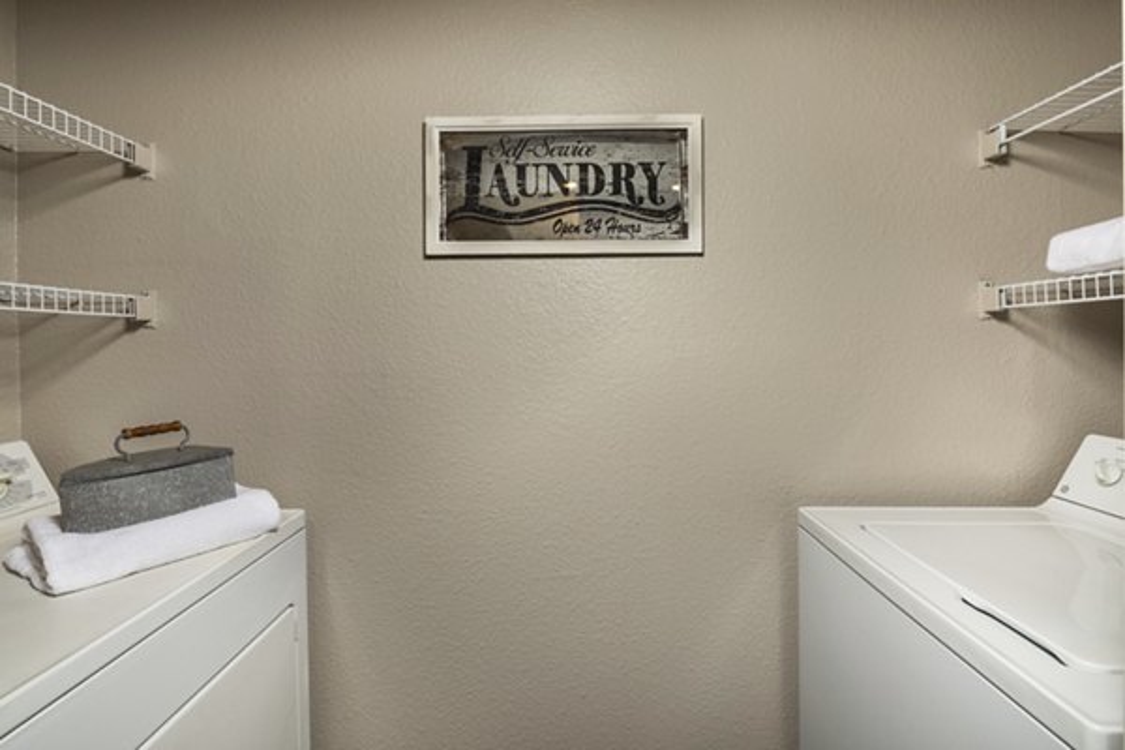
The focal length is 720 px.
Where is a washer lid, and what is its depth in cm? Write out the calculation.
Pixel: (1032, 582)
Opposite edges: (867, 524), (1124, 623)
Apparent size = sqrt((1124 - 867)^2 + (623 - 524)^2) = 275 px
Physical size: about 44.9 cm
Depth = focal length * physical size / apparent size = 720 * 44.9 / 275 = 117.6 cm
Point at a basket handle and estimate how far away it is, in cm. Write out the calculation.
Pixel: (150, 432)
Opposite edges: (113, 441), (186, 428)
Apparent size = sqrt((186 - 113)^2 + (441 - 428)^2) = 74 px
Physical size: about 14.2 cm
Depth = focal length * physical size / apparent size = 720 * 14.2 / 74 = 138.2 cm
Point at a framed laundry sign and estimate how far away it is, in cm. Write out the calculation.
Pixel: (565, 186)
Opposite edges: (426, 188), (702, 184)
Apparent size = sqrt((702 - 426)^2 + (188 - 184)^2) = 276 px
Physical size: about 63.5 cm
Depth = focal length * physical size / apparent size = 720 * 63.5 / 276 = 165.7 cm
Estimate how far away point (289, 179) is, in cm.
166.6
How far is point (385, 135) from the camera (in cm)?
166.3
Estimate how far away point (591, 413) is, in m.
1.672
